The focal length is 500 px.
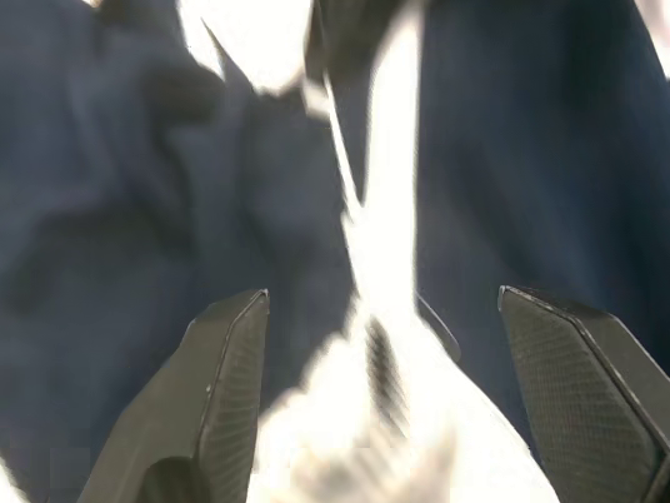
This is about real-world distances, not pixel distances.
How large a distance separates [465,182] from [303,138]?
57 millimetres

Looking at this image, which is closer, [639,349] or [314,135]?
[639,349]

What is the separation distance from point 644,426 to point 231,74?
0.16 metres

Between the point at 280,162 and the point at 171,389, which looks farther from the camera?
the point at 280,162

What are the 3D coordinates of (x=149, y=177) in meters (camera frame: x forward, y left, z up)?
(0.161, 0.061, 0.024)

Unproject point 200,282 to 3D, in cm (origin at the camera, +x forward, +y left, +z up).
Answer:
(15.8, 4.3, -1.0)

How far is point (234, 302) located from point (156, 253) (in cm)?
7.9

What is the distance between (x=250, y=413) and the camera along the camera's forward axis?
8.3 centimetres

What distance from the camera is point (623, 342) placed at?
74mm

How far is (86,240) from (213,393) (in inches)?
4.33

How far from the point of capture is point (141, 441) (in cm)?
6.2

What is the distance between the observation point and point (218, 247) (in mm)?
159

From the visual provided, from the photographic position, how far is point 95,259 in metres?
0.15

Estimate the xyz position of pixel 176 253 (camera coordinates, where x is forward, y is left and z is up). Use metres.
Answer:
(0.160, 0.051, -0.001)

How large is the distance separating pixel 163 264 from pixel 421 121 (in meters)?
0.10

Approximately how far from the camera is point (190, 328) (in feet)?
0.27

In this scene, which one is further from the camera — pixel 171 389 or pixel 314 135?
pixel 314 135

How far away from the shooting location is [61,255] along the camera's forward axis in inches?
6.03

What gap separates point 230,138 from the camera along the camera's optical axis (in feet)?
0.55

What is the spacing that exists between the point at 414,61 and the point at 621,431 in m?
0.14

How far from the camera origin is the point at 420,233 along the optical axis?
0.16 metres
